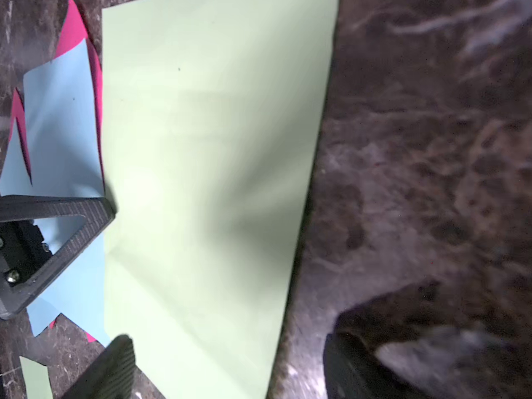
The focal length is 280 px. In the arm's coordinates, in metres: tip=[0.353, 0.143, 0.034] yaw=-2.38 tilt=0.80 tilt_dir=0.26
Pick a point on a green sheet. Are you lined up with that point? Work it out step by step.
Green sheet: at (219, 50)
Where the gripper would land, going straight down: (269, 313)
Gap right in the picture ≈ -0.025 m
Gap up in the picture ≈ 0.098 m
Picture right, in the arm's axes = (cos(yaw), sin(yaw)) = (cos(-2.38), sin(-2.38)) = (-0.724, -0.690)
Picture up, in the arm's axes = (-sin(yaw), cos(yaw)) = (0.690, -0.724)
Move = gap right * picture right + gap up * picture up = -0.025 * (-0.724, -0.690) + 0.098 * (0.690, -0.724) = (0.086, -0.054) m
New position = tip + move = (0.353, 0.143) + (0.086, -0.054) = (0.439, 0.089) m
Distance to move = sqrt(0.086^2 + (-0.054)^2) = 0.102 m
Lined up (within 0.02 m)? 0.102 >= 0.02, so no
